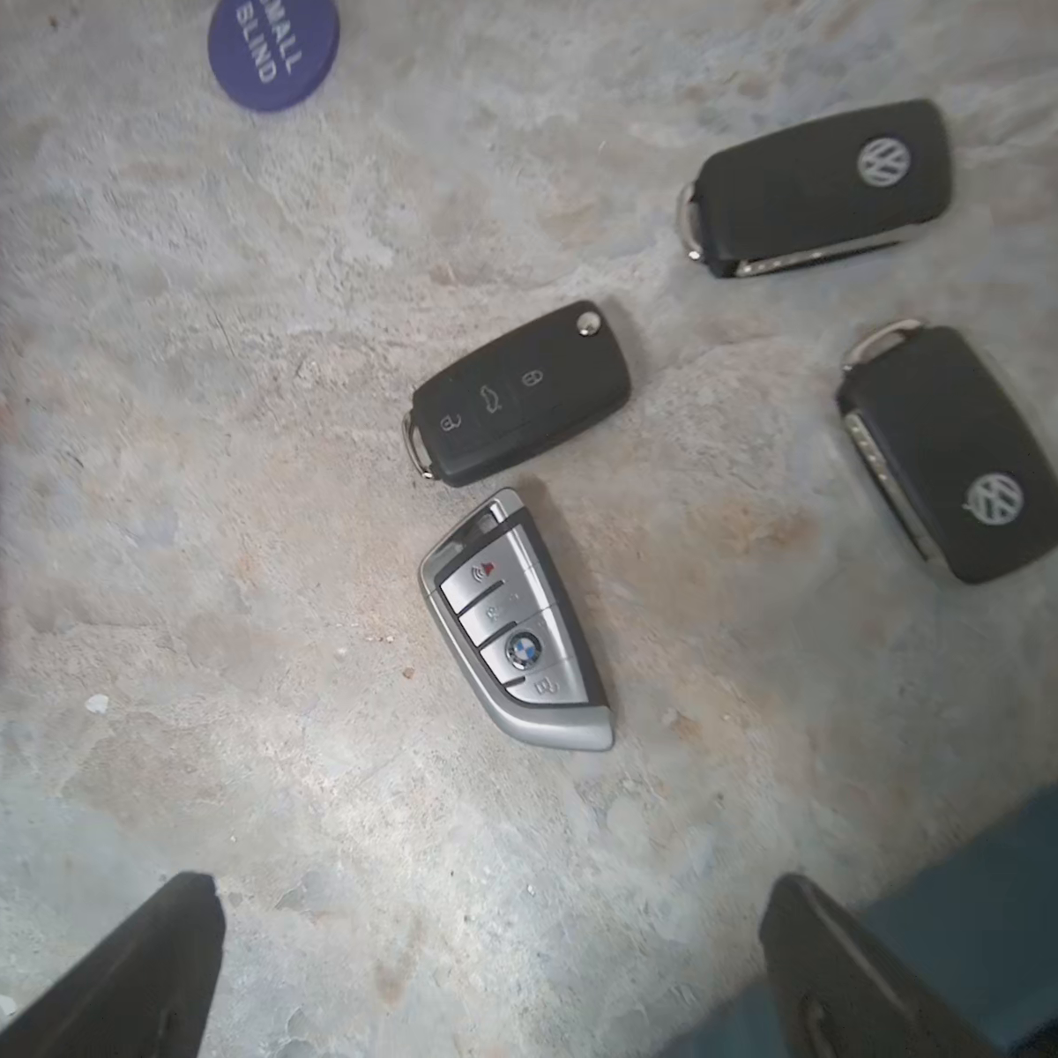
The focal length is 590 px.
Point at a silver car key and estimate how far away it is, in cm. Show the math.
Location: (495, 592)
Edges: (459, 662), (572, 611)
Span in the image = sqrt((572 - 459)**2 + (662 - 611)**2) = 124 px
Physical span ~ 3.8 cm
Depth = focal length * physical span / span in the image = 590 * 3.8 / 124 = 18.1 cm
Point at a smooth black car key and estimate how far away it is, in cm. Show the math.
Location: (541, 380)
Edges: (486, 345), (539, 451)
Span in the image = sqrt((539 - 486)**2 + (451 - 345)**2) = 119 px
Physical span ~ 3.6 cm
Depth = focal length * physical span / span in the image = 590 * 3.6 / 119 = 17.8 cm
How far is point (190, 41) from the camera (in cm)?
22.8
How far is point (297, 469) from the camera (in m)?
0.212
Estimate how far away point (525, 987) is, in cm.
19.0
